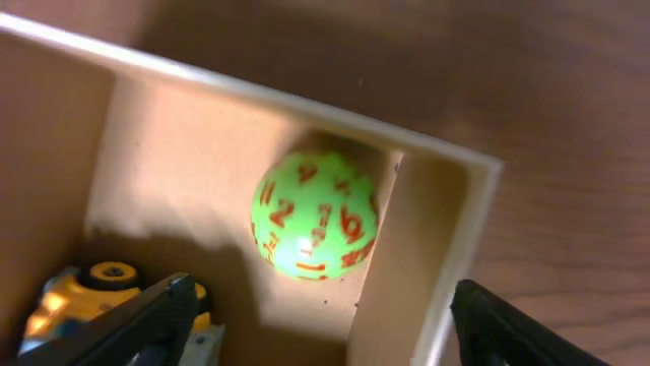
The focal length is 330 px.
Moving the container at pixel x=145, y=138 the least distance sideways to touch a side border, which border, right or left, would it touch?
left
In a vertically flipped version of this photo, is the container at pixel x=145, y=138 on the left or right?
left
